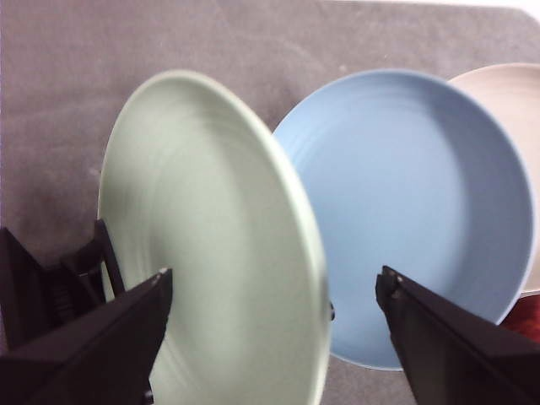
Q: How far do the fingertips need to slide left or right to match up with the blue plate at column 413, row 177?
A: right: 0.097 meters
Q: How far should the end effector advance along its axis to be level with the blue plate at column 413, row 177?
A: 0.144 meters
